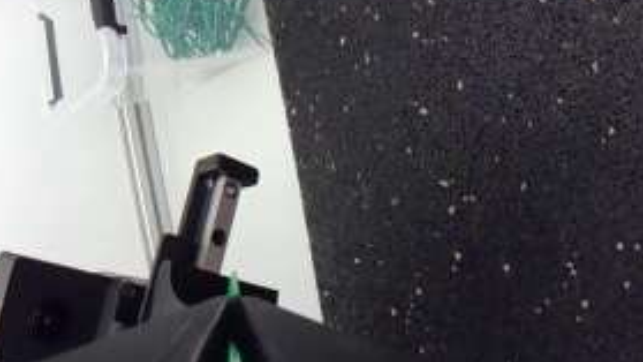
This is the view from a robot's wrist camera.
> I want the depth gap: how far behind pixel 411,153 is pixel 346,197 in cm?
6.1 cm
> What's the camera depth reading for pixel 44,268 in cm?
17.6 cm
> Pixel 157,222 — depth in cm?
74.3 cm
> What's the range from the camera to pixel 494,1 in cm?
29.0 cm
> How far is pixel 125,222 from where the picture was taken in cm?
75.5 cm
